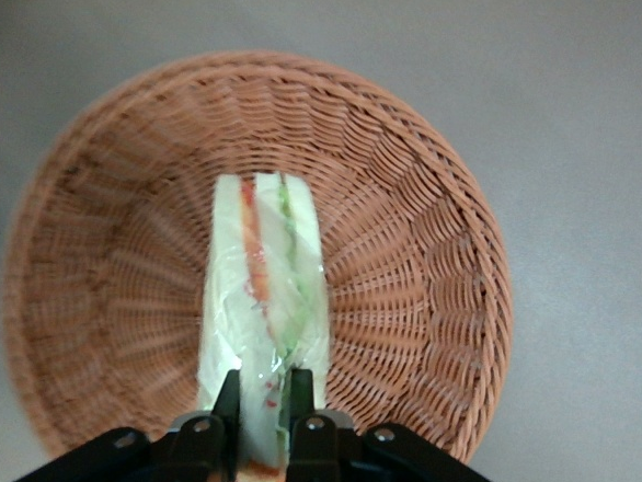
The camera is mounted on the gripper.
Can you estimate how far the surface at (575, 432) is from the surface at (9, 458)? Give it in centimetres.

Straight line: 41.2 cm.

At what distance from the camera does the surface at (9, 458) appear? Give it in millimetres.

It's roughly 321 mm from the lens.

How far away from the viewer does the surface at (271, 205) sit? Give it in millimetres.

Looks like 178 mm.

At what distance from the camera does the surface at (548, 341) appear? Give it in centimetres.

It's roughly 27.7 cm from the lens.

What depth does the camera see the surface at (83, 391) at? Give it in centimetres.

It's roughly 26.9 cm from the lens.

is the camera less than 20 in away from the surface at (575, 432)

yes

